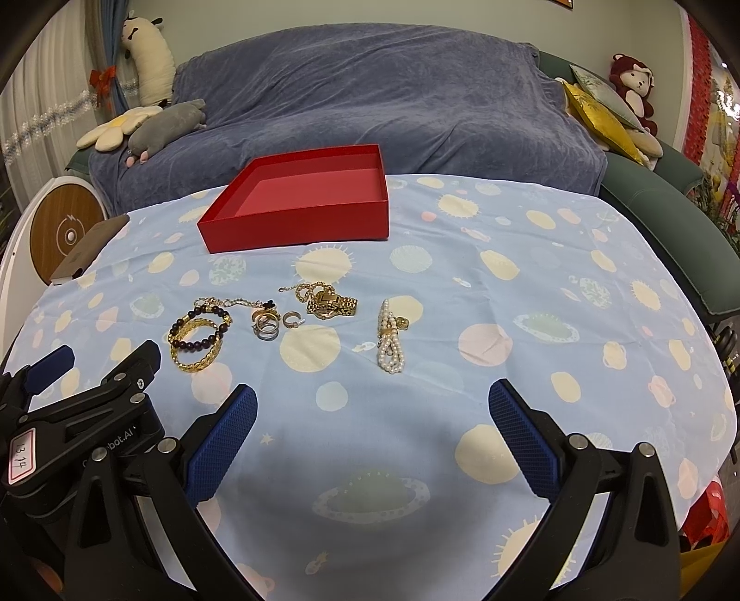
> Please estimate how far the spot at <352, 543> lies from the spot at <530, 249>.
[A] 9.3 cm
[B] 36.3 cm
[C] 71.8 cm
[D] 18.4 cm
B
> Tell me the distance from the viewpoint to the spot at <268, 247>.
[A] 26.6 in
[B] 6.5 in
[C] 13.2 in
C
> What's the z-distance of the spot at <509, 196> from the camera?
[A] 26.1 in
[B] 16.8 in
B
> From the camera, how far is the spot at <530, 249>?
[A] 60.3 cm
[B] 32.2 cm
B
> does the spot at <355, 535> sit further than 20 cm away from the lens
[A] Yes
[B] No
B
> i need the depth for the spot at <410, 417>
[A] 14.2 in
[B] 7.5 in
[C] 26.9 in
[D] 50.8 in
B
